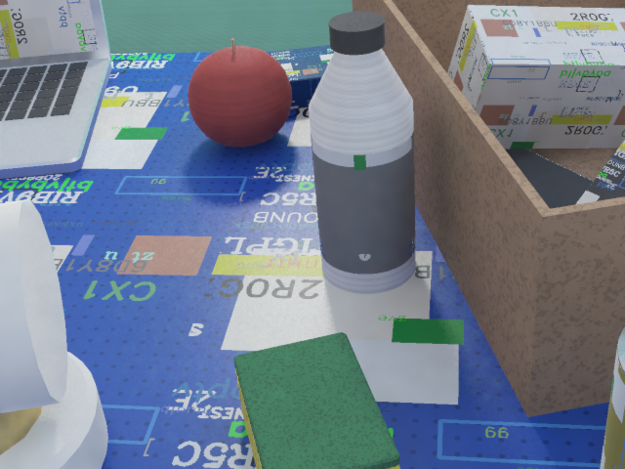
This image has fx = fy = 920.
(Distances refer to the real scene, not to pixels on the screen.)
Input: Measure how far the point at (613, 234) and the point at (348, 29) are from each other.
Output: 0.174 metres.
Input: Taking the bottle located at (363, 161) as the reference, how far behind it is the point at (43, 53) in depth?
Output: 0.359 metres.
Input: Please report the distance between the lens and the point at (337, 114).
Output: 0.500 metres.
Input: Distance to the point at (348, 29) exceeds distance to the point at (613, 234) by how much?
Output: 0.074 metres.
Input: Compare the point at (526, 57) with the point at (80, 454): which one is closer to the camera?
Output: The point at (80, 454).
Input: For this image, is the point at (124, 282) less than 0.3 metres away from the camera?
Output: No.
